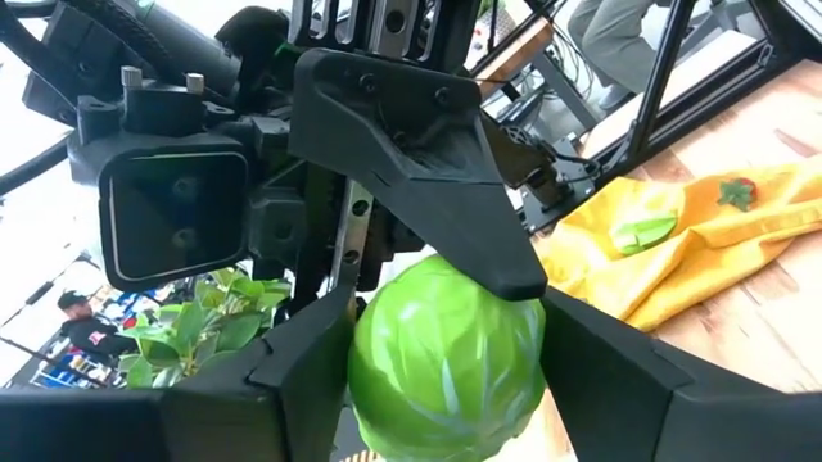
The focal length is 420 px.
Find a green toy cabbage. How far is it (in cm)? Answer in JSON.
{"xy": [446, 383], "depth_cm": 7.8}
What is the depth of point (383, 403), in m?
0.08
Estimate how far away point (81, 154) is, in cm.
12.9
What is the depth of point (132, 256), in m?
0.13
